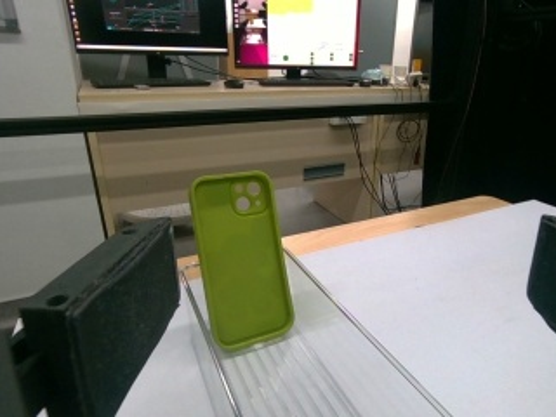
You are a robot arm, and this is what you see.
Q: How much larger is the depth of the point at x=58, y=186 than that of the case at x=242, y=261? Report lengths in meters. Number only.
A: 0.96
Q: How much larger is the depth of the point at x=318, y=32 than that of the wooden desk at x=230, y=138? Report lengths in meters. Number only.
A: 0.28
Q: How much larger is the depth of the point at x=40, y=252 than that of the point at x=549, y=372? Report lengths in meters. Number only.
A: 1.06
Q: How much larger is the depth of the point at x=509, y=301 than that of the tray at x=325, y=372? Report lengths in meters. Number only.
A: 0.08
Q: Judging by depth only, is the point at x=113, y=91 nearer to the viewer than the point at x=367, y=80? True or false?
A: True.
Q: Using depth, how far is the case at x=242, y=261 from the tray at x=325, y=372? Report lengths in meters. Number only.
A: 0.12
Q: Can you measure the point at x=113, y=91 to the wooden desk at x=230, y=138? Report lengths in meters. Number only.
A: 0.43
